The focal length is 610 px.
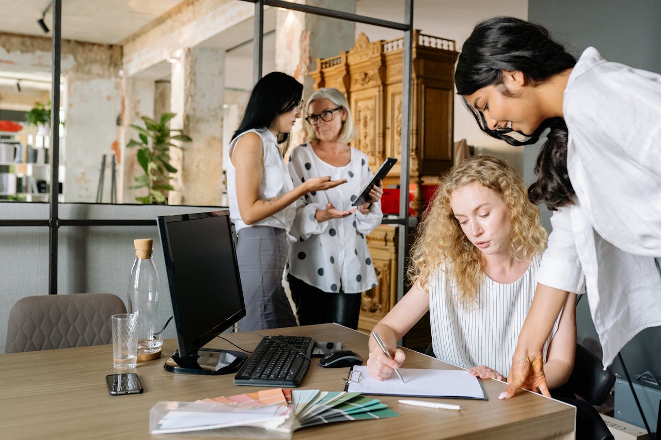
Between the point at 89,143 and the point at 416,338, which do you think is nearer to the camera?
the point at 416,338

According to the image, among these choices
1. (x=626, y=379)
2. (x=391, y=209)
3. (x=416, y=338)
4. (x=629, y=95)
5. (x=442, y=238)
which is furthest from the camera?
(x=416, y=338)

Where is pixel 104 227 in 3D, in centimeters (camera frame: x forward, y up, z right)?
(263, -3, -98)

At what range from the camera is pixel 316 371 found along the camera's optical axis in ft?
4.55

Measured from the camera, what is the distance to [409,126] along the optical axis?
3.18 m

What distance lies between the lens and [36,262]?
2461mm

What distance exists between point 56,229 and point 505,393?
6.03ft

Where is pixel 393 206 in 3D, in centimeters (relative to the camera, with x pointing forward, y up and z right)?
(380, 8, 39)

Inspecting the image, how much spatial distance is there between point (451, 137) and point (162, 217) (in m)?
5.16

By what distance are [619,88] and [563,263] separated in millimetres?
471

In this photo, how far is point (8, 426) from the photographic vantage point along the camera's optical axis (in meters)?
1.01

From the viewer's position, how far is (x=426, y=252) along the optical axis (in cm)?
175

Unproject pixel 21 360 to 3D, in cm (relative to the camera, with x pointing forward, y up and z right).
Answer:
(144, -33, -73)

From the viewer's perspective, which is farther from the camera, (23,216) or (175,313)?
(23,216)

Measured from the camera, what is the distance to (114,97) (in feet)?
34.4

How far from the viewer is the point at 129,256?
269 cm

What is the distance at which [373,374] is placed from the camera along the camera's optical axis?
1331 millimetres

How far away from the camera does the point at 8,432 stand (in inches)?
38.8

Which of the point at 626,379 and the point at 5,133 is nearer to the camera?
the point at 626,379

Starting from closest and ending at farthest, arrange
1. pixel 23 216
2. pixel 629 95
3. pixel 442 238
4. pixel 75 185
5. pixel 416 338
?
1. pixel 629 95
2. pixel 442 238
3. pixel 23 216
4. pixel 416 338
5. pixel 75 185

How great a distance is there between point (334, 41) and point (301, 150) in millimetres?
3338

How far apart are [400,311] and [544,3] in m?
2.74

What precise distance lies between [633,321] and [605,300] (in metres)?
0.12
